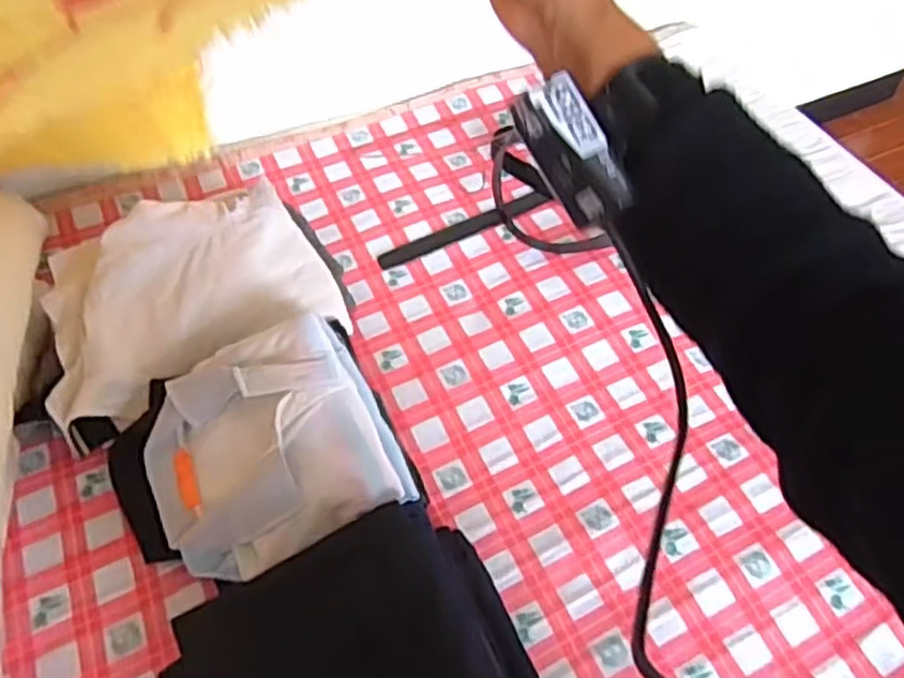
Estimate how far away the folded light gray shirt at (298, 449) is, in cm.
85.9
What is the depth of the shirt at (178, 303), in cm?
101.3
